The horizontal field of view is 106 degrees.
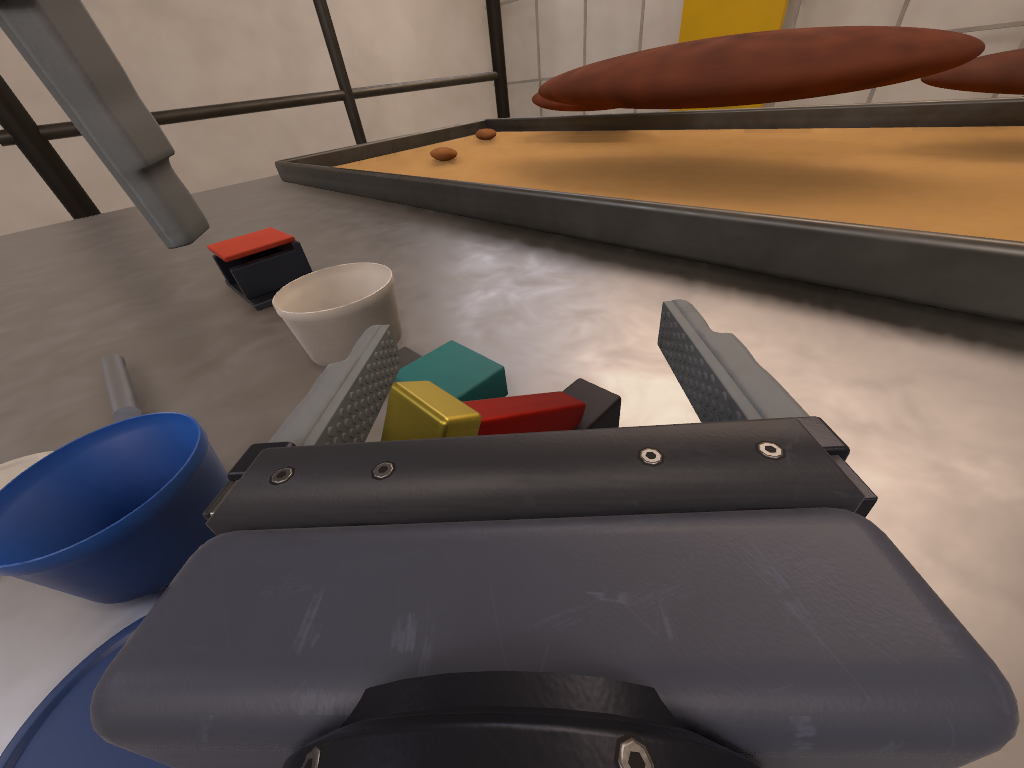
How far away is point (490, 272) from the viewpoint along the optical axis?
1.505 feet

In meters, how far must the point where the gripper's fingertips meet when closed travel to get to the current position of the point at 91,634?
0.241

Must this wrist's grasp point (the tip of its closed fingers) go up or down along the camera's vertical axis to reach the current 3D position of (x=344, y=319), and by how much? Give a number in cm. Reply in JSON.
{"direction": "up", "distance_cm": 2.9}

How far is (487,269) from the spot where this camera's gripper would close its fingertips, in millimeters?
328

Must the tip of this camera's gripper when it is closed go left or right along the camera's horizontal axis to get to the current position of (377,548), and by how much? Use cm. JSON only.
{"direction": "left", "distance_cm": 2.6}

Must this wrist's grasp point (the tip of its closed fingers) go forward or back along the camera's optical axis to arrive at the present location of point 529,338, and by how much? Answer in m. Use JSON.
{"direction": "forward", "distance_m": 0.173}

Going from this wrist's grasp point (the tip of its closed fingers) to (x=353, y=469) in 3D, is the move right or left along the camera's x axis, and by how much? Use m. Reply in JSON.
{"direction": "left", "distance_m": 0.036}

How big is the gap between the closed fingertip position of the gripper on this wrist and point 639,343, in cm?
18.0

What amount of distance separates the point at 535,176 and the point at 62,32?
749 mm

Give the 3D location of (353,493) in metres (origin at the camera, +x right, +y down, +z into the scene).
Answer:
(-0.029, 0.020, 0.070)

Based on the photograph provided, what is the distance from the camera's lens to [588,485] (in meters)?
0.066

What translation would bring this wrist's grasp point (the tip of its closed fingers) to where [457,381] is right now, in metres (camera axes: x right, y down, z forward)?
(-0.039, 0.020, 0.077)

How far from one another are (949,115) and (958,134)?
0.480 ft

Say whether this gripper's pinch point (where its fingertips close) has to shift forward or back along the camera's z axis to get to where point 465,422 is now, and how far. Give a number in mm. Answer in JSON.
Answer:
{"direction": "back", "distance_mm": 56}

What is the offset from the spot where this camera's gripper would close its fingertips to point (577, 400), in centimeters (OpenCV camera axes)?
(2.4, 2.8, 0.9)

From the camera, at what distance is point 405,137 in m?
1.377

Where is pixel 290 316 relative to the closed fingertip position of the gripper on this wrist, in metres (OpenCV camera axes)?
(-0.175, -0.030, 0.132)

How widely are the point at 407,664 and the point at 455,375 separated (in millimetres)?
203

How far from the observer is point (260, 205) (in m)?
0.923

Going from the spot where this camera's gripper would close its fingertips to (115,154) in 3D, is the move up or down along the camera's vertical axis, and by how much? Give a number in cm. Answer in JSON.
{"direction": "up", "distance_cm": 6.0}
